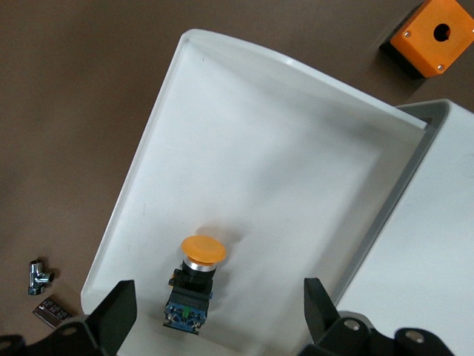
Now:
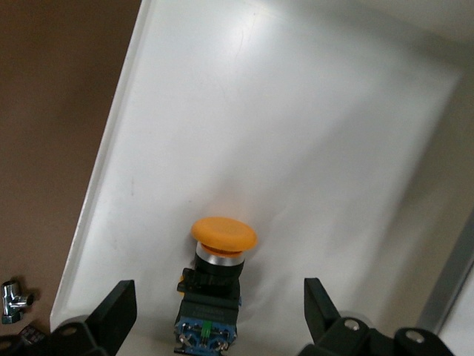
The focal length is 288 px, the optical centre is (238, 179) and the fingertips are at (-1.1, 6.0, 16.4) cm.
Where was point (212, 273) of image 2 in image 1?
[192, 275]
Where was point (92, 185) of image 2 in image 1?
[117, 206]
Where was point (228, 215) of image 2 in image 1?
[209, 235]
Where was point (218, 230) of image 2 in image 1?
[199, 246]
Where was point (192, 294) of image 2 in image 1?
[179, 287]
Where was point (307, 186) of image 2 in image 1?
[267, 219]
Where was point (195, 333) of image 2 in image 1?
[178, 314]
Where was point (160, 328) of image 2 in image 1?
[154, 309]
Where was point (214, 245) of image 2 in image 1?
[195, 257]
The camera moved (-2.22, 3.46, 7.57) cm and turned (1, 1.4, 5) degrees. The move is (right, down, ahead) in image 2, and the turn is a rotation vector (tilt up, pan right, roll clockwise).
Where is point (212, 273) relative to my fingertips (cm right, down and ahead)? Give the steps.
Match in image 1: (192, 275)
Lens distortion: small
Corrected for the turn = (192, 275) rotated by (-1, -1.4, -5) degrees = (193, 285)
Disparity in x = 193 - 212 = -19 px
Pixels from centre = 193 - 238 = -45 px
Depth = (focal length · move right - pixels from centre · move ahead) / disparity = (288 · (-2.22) - (-45) · 7.57) / (-19) = (-639.36 - (-340.65)) / (-19) = -298.71 / (-19) = 15.7 cm
Right of the camera = (x - centre x) · depth / focal length = (212 - 238) · 15.7 / 288 = -1.4 cm
Down from the camera = (y - centre y) · depth / focal length = (273 - 179) · 15.7 / 288 = 5.1 cm
Offset = (right, down, depth) - fingertips = (-1.4, 5.1, 15.7) - (-1.1, 6.0, 16.4) = (-0.3, -0.9, -0.7) cm
Between the fingers? yes
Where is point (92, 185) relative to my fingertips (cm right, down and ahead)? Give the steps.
Match in image 1: (117, 206)
Lens distortion: small
Corrected for the turn = (117, 206) rotated by (-1, -1.4, -5) degrees = (111, 222)
Disparity in y = 222 - 185 = 37 px
Pixels from centre = 222 - 179 = 43 px
Depth = (focal length · move down - pixels from centre · move ahead) / disparity = (288 · 3.46 - 43 · 7.57) / 37 = (996.48 - 325.51) / 37 = 670.97 / 37 = 18.1 cm
Right of the camera = (x - centre x) · depth / focal length = (92 - 238) · 18.1 / 288 = -9.2 cm
Down from the camera = (y - centre y) · depth / focal length = (185 - 179) · 18.1 / 288 = 0.4 cm
Offset = (right, down, depth) - fingertips = (-9.2, 0.4, 18.1) - (-1.1, 6.0, 16.4) = (-8.1, -5.6, 1.7) cm
Between the fingers? no
